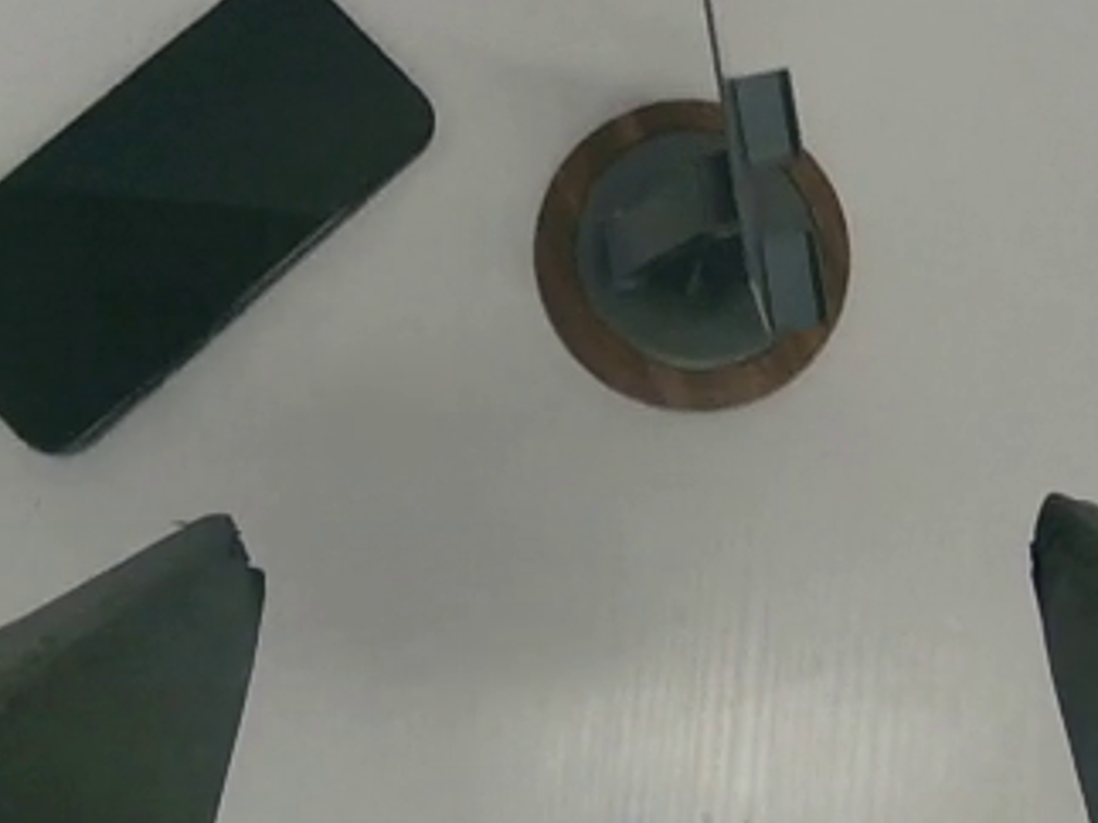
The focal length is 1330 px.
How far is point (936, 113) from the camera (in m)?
0.414
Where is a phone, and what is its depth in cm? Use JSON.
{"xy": [76, 287], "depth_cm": 36.4}
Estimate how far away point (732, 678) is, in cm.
38.1
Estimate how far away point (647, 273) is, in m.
0.370
